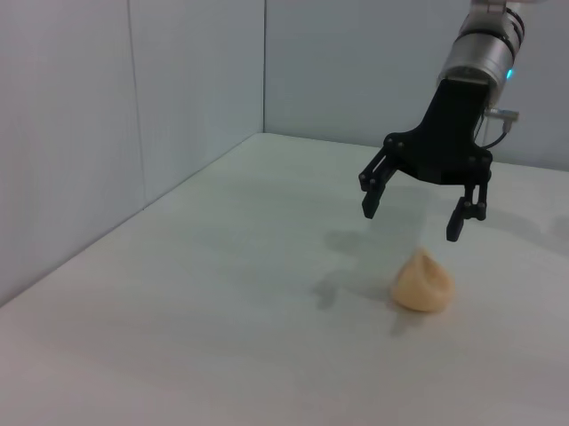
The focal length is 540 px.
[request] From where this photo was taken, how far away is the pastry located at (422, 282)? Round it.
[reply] About 47cm.
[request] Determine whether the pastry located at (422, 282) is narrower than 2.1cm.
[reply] No.
